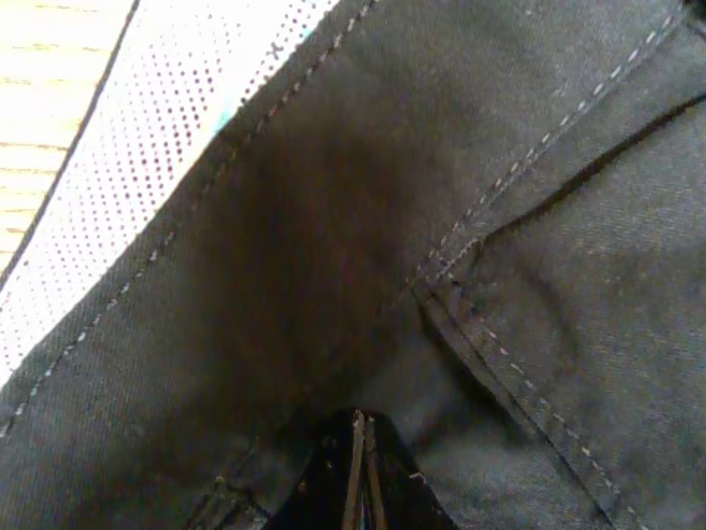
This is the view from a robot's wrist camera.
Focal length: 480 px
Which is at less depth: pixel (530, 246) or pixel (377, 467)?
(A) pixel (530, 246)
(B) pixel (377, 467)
(B)
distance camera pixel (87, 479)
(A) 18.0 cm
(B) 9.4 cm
(B)
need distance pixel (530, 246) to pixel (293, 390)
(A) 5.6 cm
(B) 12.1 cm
(A)
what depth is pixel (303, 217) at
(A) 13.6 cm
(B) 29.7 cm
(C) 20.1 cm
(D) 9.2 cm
(D)
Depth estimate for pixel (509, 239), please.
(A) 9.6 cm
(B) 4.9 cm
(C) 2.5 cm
(A)
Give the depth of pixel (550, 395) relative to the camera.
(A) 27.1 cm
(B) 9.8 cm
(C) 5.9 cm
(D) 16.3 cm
(B)
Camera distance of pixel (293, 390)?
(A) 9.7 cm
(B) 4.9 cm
(A)
